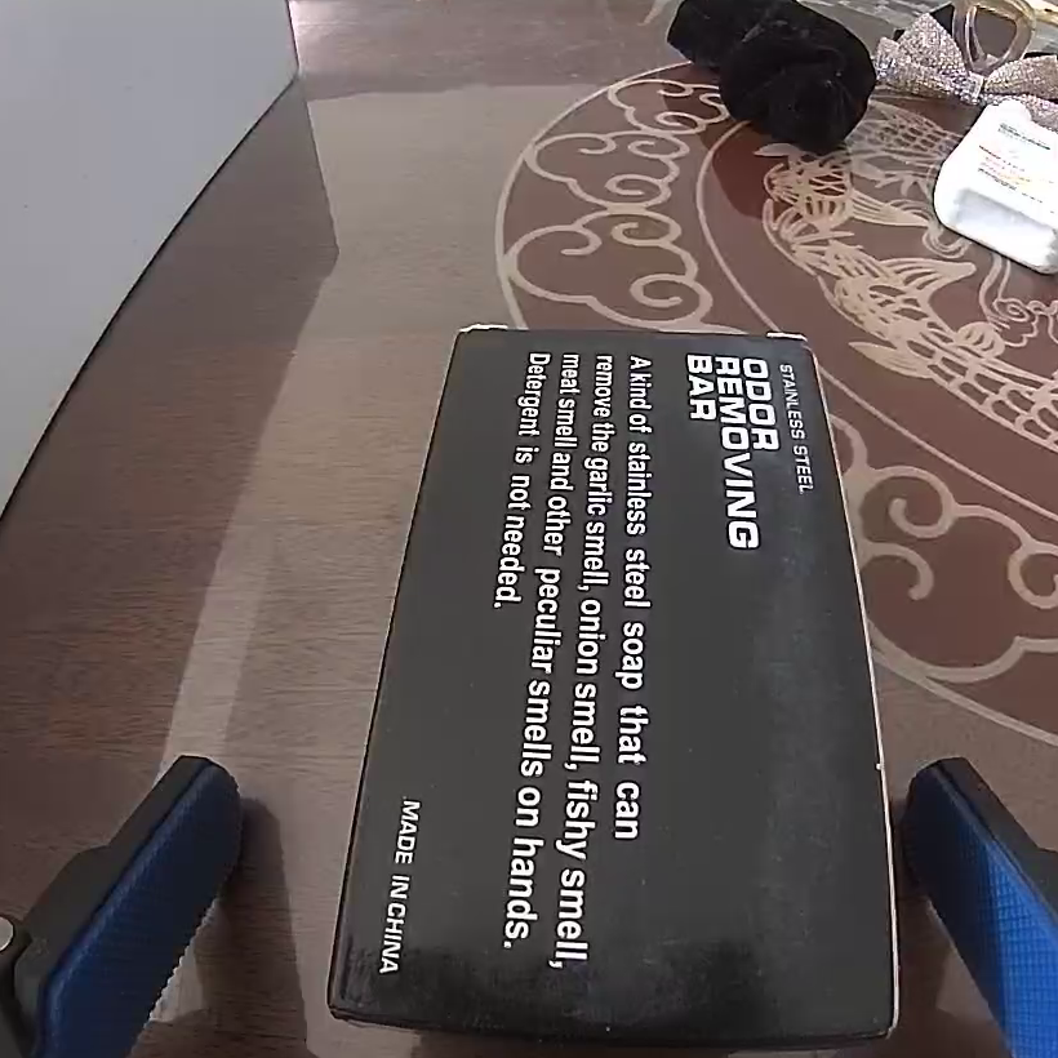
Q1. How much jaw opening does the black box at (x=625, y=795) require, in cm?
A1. 5.6 centimeters

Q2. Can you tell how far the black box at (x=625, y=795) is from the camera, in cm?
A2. 7.9 centimeters

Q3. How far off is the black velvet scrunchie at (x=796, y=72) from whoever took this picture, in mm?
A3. 212 millimeters

